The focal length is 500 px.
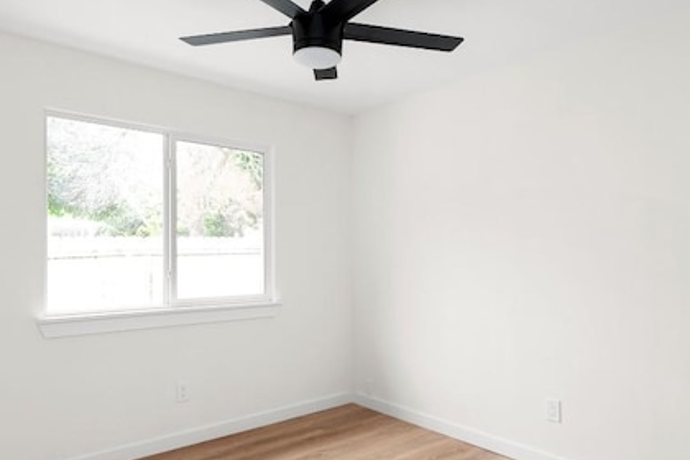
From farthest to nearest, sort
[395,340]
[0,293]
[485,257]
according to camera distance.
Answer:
[395,340], [485,257], [0,293]

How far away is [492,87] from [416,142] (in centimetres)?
68

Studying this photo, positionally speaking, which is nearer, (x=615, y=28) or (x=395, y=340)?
(x=615, y=28)

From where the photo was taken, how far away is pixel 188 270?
339 centimetres

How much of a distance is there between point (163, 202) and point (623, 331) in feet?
9.26

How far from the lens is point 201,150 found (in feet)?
11.5

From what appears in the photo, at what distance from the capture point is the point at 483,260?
3225 mm

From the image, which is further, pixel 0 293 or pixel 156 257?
pixel 156 257

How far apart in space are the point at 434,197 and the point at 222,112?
1598 mm

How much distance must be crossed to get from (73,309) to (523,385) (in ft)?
8.88

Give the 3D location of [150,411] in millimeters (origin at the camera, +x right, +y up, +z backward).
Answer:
(-1215, -1136, -3081)

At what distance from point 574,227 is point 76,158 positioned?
2897 mm

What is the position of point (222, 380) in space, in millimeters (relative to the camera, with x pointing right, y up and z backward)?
(-844, -1041, -3412)

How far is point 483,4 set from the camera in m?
2.39

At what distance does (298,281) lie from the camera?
12.7ft

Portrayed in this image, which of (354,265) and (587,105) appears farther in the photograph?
(354,265)

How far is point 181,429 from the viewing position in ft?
10.5

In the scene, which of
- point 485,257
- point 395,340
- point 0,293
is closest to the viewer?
point 0,293

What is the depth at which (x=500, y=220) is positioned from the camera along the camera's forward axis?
315 cm

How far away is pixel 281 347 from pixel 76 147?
6.30 ft

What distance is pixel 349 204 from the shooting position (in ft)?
13.9

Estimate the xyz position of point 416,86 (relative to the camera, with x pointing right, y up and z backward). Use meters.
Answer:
(0.50, 1.00, -3.53)

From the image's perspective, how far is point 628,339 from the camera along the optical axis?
2543 millimetres
